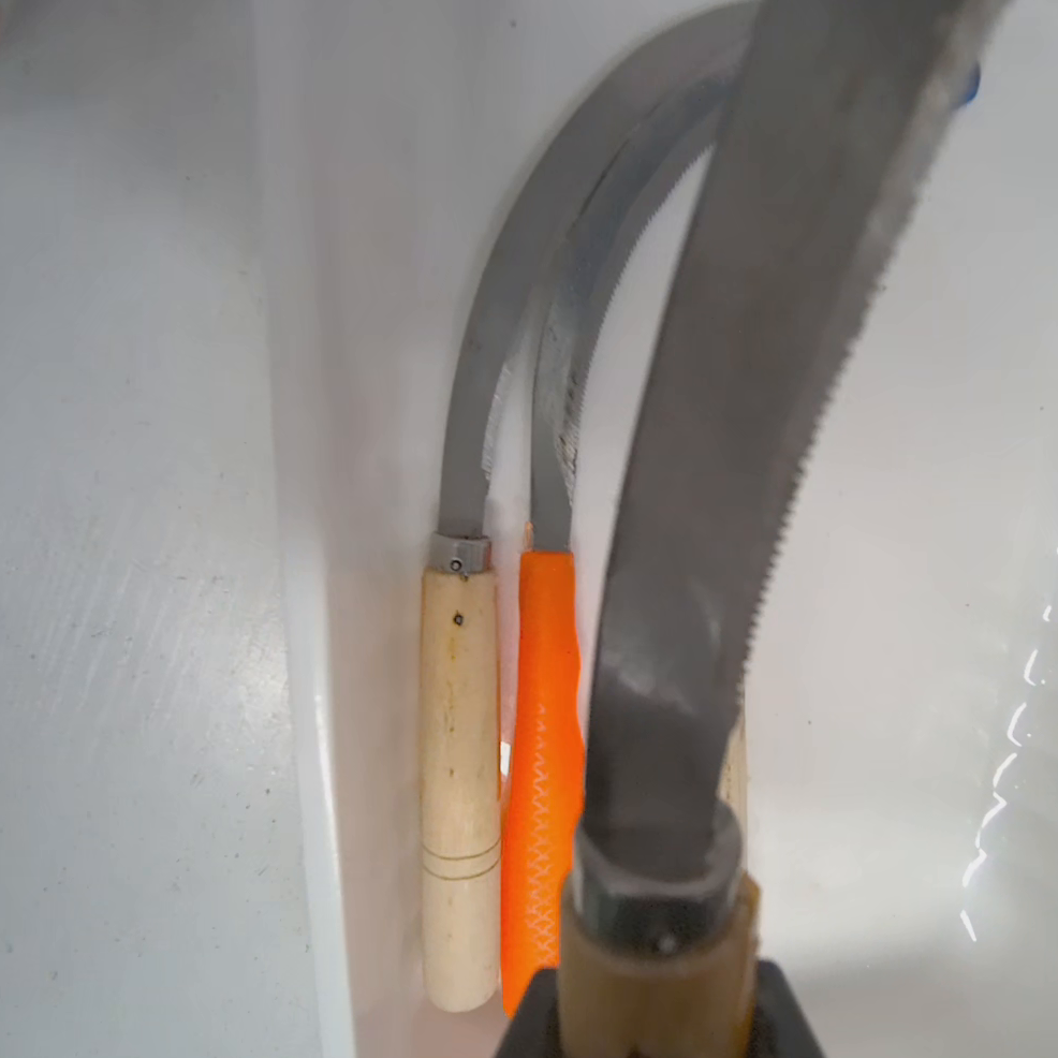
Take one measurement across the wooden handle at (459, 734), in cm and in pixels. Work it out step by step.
True size: about 13.0 cm
Edges: (457, 575), (463, 1009)
Apparent size = sqrt((463 - 457)^2 + (1009 - 575)^2) = 434 px
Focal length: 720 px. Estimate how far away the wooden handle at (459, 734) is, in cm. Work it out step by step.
Depth = focal length * true size / apparent size = 720 * 13.0 / 434 = 21.6 cm
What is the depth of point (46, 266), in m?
0.176
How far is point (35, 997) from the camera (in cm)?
22.3
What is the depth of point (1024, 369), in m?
0.230
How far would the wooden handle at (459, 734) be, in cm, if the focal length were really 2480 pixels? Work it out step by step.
Depth = focal length * true size / apparent size = 2480 * 13.0 / 434 = 74.3 cm
